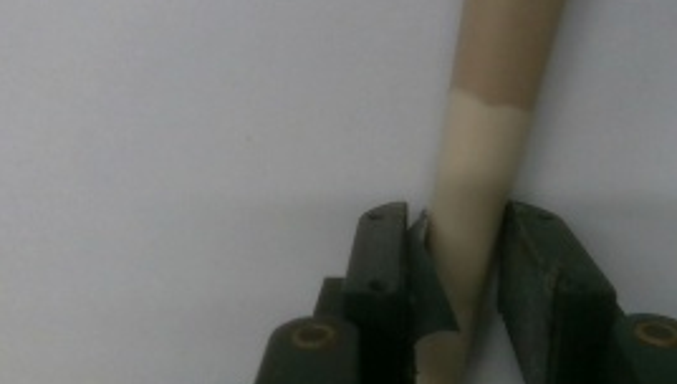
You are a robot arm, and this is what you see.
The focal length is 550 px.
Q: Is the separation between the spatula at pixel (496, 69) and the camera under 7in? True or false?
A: True
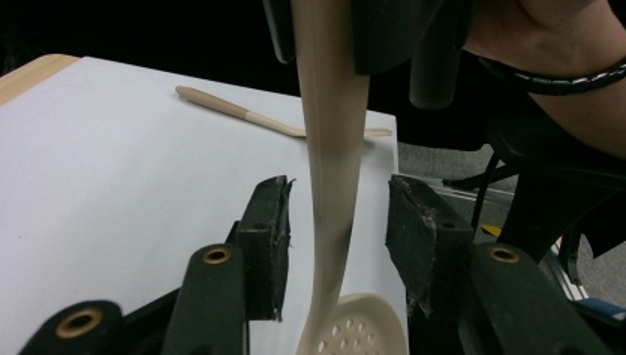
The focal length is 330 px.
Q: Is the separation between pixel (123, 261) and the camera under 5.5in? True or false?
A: False
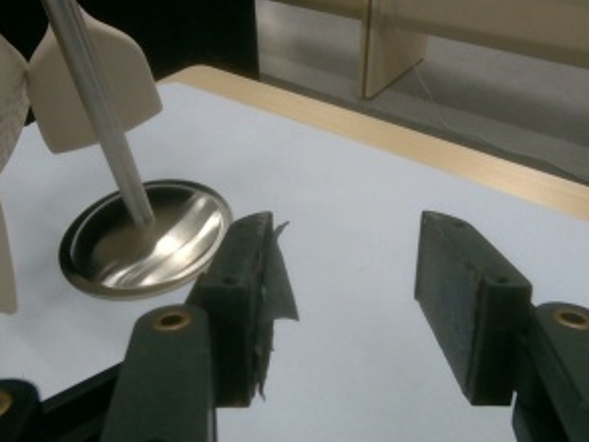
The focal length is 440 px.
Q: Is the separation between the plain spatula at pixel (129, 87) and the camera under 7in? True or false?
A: False
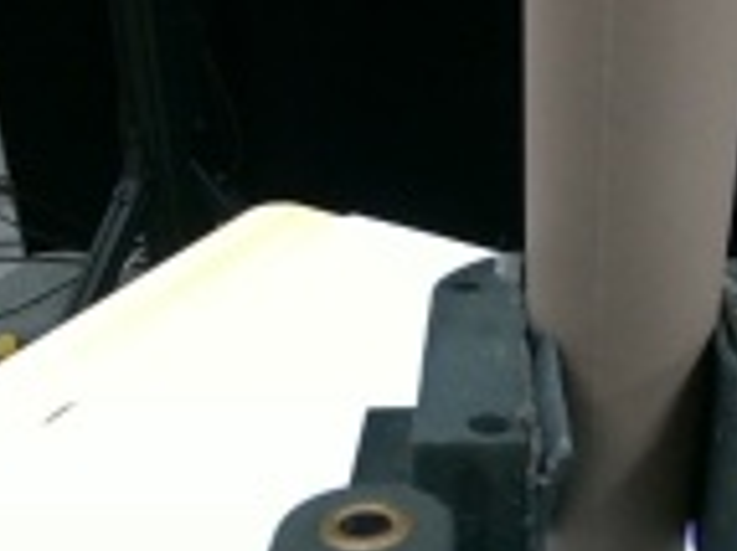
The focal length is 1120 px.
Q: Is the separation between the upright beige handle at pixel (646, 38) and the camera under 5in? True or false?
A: True
